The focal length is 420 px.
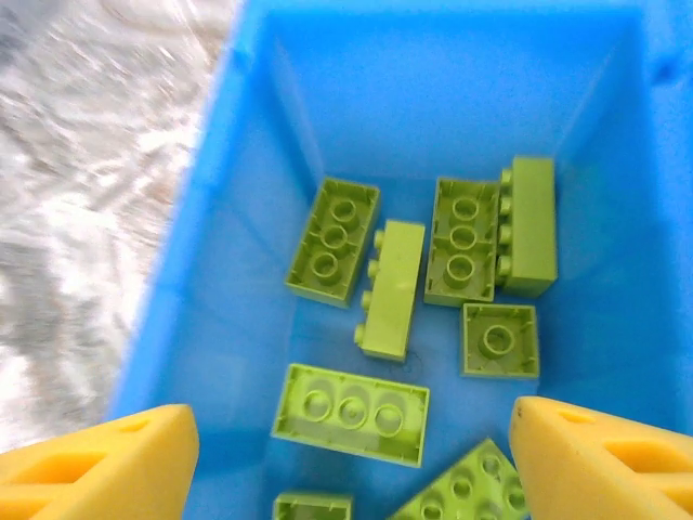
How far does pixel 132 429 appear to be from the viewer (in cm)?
7.9

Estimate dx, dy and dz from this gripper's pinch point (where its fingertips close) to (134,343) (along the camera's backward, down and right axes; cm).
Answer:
(-2.9, -1.1, -6.3)

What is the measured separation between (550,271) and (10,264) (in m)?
0.321

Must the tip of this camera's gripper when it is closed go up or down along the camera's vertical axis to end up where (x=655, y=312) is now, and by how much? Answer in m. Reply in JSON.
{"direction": "up", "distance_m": 0.021}

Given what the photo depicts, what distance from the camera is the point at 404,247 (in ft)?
0.672

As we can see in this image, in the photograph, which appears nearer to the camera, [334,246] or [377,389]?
[377,389]

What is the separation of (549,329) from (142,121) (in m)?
0.294

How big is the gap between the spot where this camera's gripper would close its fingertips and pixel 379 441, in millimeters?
103

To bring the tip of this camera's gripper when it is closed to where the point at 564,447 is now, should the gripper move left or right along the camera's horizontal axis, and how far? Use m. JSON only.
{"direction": "right", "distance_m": 0.036}

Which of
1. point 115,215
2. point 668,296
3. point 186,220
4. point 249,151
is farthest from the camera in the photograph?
point 115,215

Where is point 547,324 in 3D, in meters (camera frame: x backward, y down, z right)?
(-0.199, 0.030, 0.094)

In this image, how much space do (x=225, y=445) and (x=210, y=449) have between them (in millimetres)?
12

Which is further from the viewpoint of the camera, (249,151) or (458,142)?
(458,142)

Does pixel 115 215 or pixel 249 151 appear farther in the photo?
pixel 115 215

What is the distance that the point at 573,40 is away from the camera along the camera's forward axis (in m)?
0.149

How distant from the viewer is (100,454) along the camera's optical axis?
70 mm

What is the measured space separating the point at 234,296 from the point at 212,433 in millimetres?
51

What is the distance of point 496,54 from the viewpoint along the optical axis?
163 millimetres

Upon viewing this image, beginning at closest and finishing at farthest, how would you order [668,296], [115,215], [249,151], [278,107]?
[668,296] → [249,151] → [278,107] → [115,215]

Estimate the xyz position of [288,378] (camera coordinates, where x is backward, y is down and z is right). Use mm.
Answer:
(-194, 54, -27)

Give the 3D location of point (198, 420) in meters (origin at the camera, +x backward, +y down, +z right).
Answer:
(-0.144, 0.055, -0.051)

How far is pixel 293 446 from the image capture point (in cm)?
20.8

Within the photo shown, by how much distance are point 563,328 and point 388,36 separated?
0.141m

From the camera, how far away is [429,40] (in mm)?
165

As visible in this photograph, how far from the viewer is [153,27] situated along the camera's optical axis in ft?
1.099

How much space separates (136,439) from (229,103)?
117 millimetres

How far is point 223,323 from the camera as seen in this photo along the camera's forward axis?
0.155m
